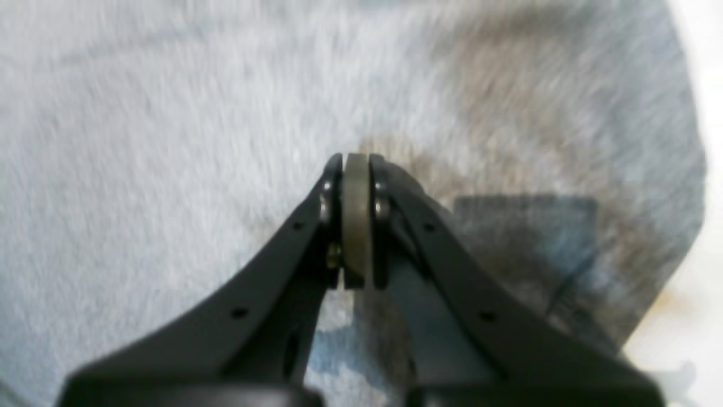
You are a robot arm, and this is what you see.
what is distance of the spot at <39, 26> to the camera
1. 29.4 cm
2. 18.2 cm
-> 2
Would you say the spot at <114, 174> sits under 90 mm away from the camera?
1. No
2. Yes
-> 1
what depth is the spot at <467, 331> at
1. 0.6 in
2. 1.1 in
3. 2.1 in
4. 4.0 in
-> 3
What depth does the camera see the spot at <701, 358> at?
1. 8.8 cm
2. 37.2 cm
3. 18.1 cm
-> 1
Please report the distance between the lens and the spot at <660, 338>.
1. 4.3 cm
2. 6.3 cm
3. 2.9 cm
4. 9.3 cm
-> 4
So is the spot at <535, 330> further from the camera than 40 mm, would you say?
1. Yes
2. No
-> 1
